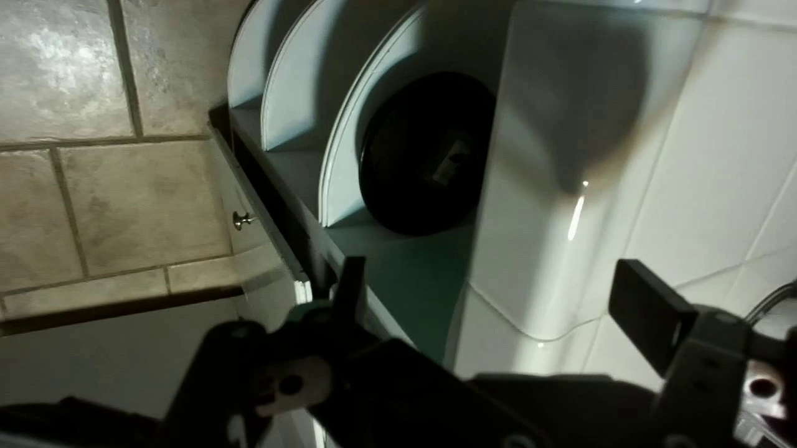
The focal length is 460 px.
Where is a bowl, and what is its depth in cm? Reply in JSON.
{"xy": [429, 155], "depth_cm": 50.4}
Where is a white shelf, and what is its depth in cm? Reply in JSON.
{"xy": [342, 187], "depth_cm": 50.3}
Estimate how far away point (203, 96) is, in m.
0.941
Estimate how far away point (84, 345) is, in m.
0.935
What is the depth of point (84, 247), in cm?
95.5
